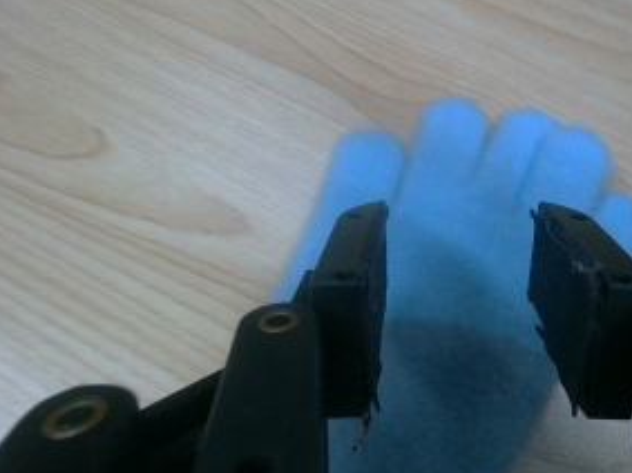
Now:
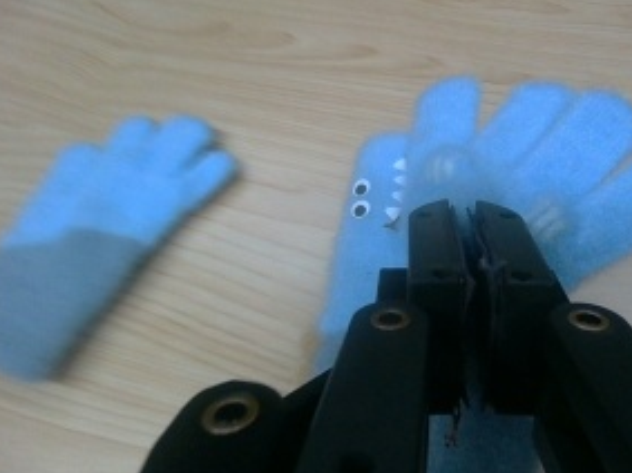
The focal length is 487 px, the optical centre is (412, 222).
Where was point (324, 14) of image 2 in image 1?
[184, 107]
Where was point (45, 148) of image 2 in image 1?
out of view
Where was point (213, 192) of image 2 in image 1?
out of view
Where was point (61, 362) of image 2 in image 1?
out of view
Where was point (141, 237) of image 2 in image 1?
out of view
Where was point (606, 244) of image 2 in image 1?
out of view
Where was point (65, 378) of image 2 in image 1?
out of view
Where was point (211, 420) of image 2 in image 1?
on the gripper
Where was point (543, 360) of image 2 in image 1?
on the gripper
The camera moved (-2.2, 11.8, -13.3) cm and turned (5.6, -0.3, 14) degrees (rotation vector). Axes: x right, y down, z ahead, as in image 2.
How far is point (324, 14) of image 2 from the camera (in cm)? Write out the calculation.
Same point in image 1: (184, 107)
Lens distortion: small
Corrected for the turn = (184, 107) rotated by (-5.6, 0.3, -14) degrees = (175, 213)
Shift in y = 213 - 14 = 199 px
Pixels from centre = 213 - 222 = -9 px
Depth = (focal length * move down - pixels from centre * move ahead) / shift = (487 * 11.8 - (-9) * (-13.3)) / 199 = (5746.6 - 119.7) / 199 = 5626.9 / 199 = 28.3 cm
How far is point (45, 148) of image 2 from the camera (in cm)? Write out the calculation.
Same point in image 1: out of view, so can't triangulate
Depth by eye ~ 24.3 cm
